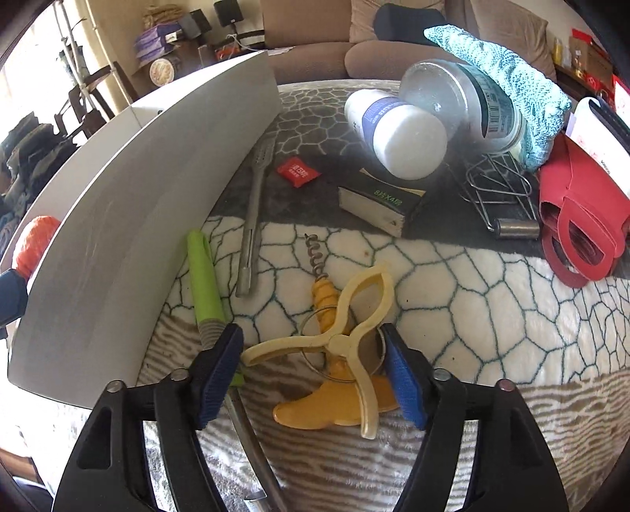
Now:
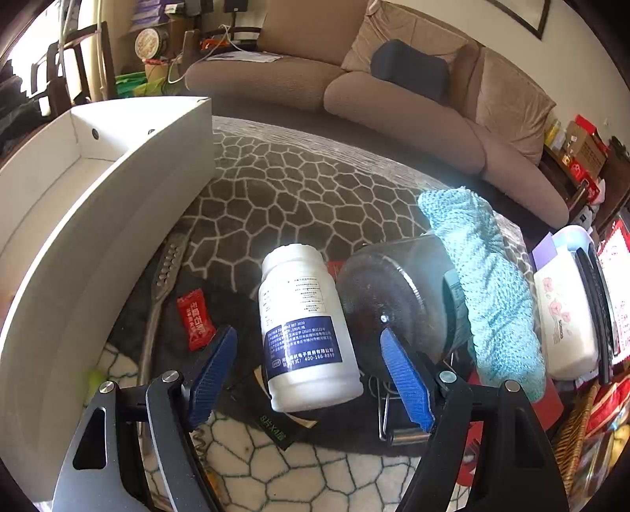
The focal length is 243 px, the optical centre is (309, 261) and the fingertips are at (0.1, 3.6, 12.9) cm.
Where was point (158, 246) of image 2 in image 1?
[247, 153]
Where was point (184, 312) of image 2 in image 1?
[285, 172]
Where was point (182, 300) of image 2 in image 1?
[282, 167]
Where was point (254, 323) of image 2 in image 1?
[348, 164]
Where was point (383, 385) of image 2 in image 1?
[471, 189]
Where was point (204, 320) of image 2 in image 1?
[305, 168]
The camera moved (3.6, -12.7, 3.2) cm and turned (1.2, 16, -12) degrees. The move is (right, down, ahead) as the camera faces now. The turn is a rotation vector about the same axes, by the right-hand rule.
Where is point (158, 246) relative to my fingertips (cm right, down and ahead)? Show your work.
In image 1: (247, 153)
Lens distortion: too large to triangulate
Depth by eye: about 18.3 cm
Right of the camera: about -13.3 cm
Down from the camera: about -1.3 cm
Offset = (right, down, depth) - fingertips = (-13.3, -1.3, 18.3) - (0.1, 3.6, 12.9) = (-13.4, -4.9, 5.4) cm
Would the fingertips close on that exact spot? no
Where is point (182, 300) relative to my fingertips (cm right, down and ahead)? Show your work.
In image 1: (282, 167)
Lens distortion: too large to triangulate
Depth by eye: about 17.2 cm
Right of the camera: about -10.1 cm
Down from the camera: about 3.1 cm
Offset = (right, down, depth) - fingertips = (-10.1, 3.1, 17.2) - (0.1, 3.6, 12.9) = (-10.2, -0.5, 4.3) cm
Would the fingertips close on that exact spot? no
